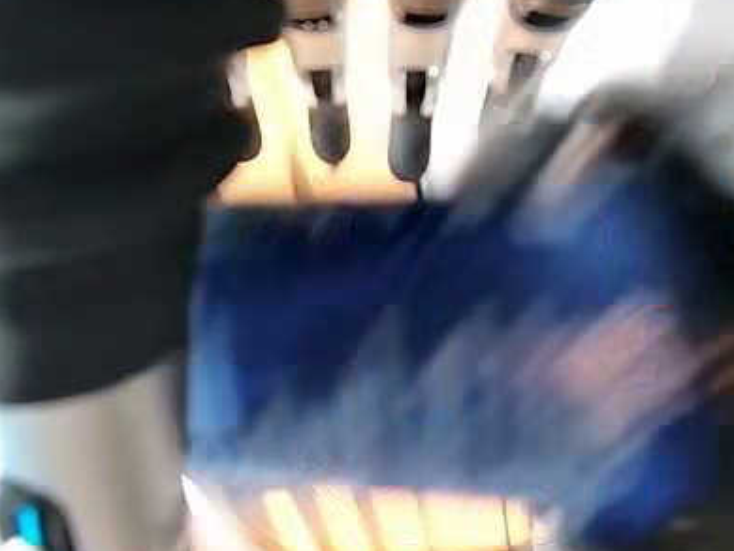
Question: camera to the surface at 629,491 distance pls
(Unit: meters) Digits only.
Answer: 0.134

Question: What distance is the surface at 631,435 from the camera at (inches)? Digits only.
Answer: 5.2

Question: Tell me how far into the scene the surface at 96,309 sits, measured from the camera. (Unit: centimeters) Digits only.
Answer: 5.9

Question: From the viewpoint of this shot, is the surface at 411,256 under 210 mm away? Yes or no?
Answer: Yes.

